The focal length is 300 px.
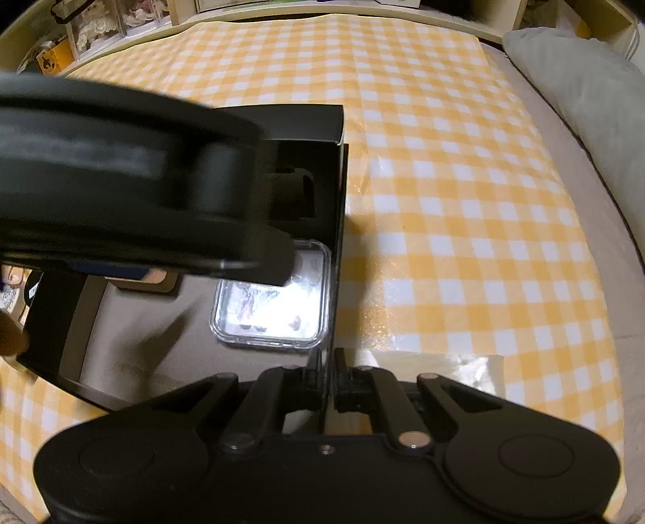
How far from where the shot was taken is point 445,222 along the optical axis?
8.90 inches

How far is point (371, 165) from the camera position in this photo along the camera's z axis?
0.249 meters

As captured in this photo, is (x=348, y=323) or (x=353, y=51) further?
(x=353, y=51)

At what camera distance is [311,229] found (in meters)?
0.197

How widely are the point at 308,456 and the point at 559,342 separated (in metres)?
0.231

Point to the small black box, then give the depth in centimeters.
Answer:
[298, 121], 13.4 centimeters

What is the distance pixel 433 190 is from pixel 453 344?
0.431 ft

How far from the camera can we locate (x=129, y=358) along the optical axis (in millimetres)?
175

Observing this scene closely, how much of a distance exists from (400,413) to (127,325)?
0.208 meters

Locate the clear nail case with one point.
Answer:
[274,310]

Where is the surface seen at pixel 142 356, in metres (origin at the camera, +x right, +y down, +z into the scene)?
(-0.131, 0.055, 0.176)

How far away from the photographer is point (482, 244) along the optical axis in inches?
8.61

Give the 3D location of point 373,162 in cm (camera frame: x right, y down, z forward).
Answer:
(3.9, -10.3, 25.0)

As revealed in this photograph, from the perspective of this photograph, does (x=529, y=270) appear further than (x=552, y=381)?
Yes

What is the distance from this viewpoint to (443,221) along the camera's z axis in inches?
8.92

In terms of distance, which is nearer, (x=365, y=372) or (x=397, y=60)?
(x=365, y=372)

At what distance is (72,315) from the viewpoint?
0.160 m

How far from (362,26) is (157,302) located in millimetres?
516

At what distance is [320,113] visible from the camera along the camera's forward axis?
137mm
